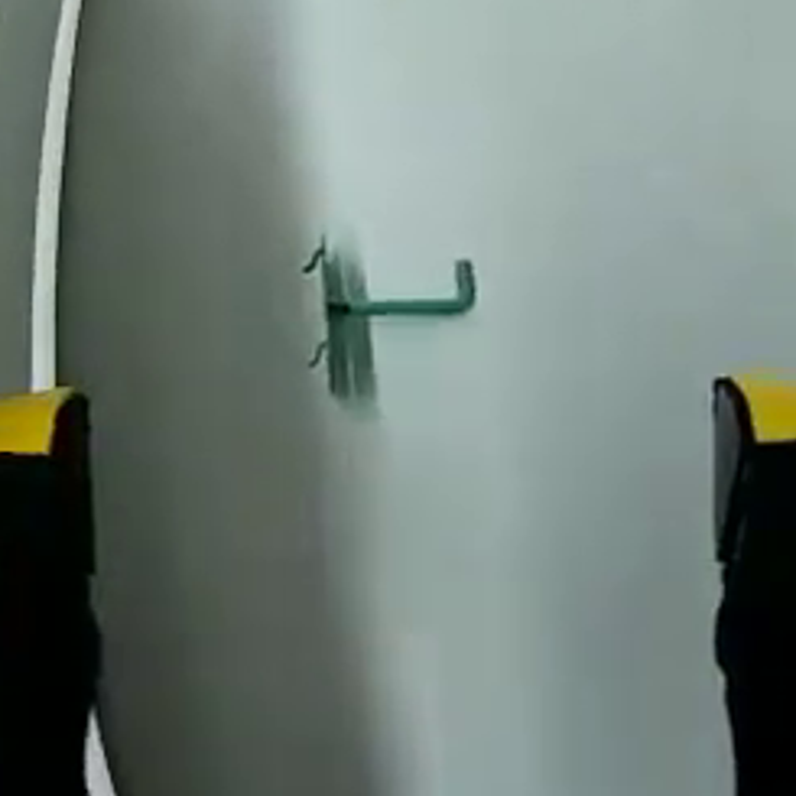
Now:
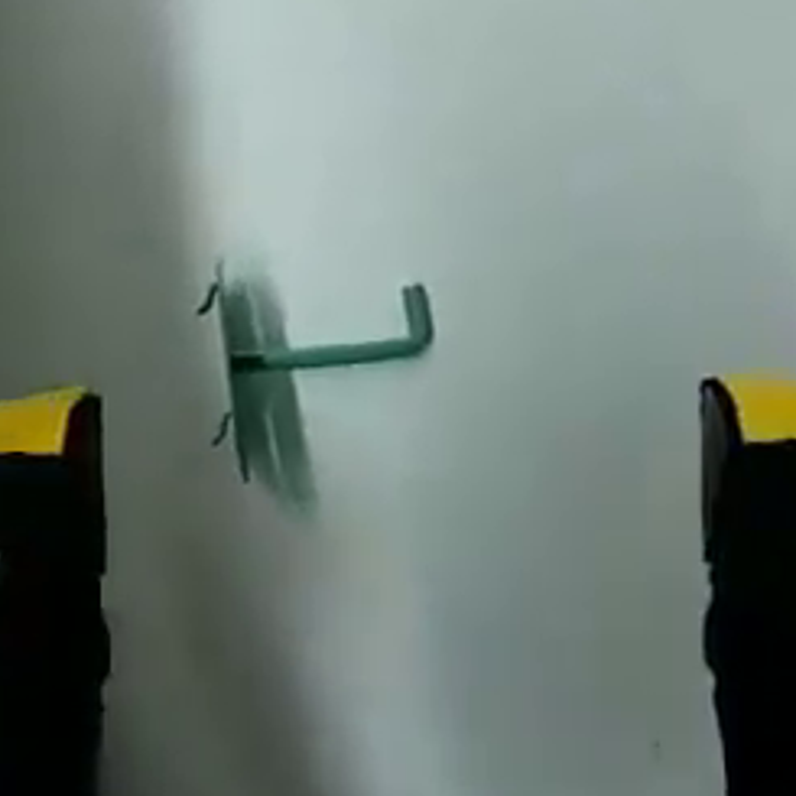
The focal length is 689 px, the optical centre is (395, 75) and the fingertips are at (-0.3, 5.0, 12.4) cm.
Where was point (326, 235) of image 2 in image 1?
[402, 217]
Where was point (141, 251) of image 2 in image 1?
[258, 224]
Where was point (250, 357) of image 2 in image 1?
[340, 304]
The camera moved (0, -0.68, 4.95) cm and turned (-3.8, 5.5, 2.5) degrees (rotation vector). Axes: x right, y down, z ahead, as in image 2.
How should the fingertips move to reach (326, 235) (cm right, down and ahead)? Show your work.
In image 1: (402, 217)
Lens distortion: small
Without the rotation = (402, 217) rotated by (3.8, -5.5, -2.5) degrees = (341, 171)
Disparity in y = 171 - 235 = -64 px
Pixels from centre = 171 - 75 = 96 px
Depth = (focal length · move down - pixels from centre · move ahead) / disparity = (689 · (-0.68) - 96 · 4.95) / (-64) = (-468.52 - 475.2) / (-64) = -943.72 / (-64) = 14.7 cm
Right of the camera = (x - centre x) · depth / focal length = (326 - 395) · 14.7 / 689 = -1.5 cm
Down from the camera = (y - centre y) · depth / focal length = (235 - 75) · 14.7 / 689 = 3.4 cm
From the fingertips = (right, down, depth) - fingertips = (-1.5, 3.4, 14.7) - (-0.3, 5.0, 12.4) = (-1.2, -1.6, 2.3) cm
Between the fingers? no
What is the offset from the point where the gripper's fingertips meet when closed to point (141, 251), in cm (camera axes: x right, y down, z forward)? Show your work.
In image 1: (258, 224)
Lens distortion: too large to triangulate
Estimated depth ≈ 14.6 cm
Right of the camera ≈ -5.8 cm
Down from the camera ≈ 4.0 cm
From the fingertips = (right, down, depth) - fingertips = (-5.8, 4.0, 14.6) - (-0.3, 5.0, 12.4) = (-5.5, -1.0, 2.2) cm
Between the fingers? no
